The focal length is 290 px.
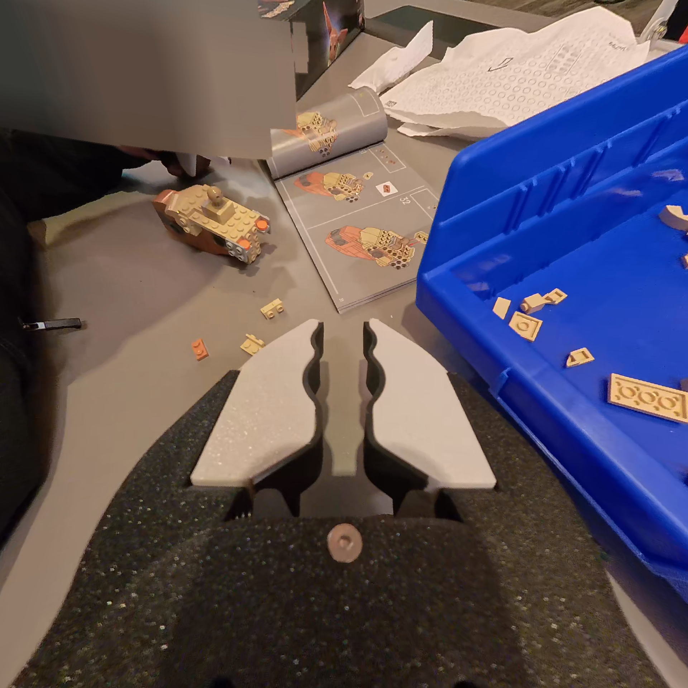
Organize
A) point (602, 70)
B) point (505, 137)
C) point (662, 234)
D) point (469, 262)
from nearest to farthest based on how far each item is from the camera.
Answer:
1. point (505, 137)
2. point (469, 262)
3. point (662, 234)
4. point (602, 70)

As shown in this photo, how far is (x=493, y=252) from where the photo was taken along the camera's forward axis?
0.16 meters

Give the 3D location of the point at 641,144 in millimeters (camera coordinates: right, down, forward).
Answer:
(159, -107, 154)

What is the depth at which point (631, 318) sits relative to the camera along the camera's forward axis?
172 millimetres

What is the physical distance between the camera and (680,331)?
6.48 inches

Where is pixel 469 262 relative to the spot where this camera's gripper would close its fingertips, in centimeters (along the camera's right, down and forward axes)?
(6.6, -3.3, 0.8)

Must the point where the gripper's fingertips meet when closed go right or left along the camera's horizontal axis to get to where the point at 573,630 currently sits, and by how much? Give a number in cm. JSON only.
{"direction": "right", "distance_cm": 3.3}

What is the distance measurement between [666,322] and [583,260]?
5.9 centimetres

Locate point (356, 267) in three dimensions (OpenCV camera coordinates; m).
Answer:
(0.009, -0.059, 0.223)

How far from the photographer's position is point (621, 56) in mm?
259

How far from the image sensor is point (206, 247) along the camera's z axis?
25.5cm

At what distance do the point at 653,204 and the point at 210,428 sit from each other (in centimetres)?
32.0

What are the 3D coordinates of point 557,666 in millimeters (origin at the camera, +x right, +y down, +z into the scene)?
(28, 43, 38)

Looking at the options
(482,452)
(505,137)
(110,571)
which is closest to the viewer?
(110,571)

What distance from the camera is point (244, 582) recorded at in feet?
0.15

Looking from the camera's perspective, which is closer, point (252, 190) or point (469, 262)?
point (469, 262)

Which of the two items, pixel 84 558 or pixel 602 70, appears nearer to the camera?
pixel 84 558

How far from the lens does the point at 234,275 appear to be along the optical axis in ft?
0.80

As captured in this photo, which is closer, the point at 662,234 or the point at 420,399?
the point at 420,399

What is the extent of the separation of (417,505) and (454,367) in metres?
0.13

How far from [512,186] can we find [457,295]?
54 mm

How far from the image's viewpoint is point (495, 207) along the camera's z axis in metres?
0.13

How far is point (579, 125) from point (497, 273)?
0.07 m

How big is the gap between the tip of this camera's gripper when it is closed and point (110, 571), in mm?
114

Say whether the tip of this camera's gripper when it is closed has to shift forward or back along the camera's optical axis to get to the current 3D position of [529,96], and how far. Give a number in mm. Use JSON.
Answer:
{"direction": "forward", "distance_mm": 114}

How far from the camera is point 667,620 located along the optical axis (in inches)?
4.37

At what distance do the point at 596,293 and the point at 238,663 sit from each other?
240 millimetres
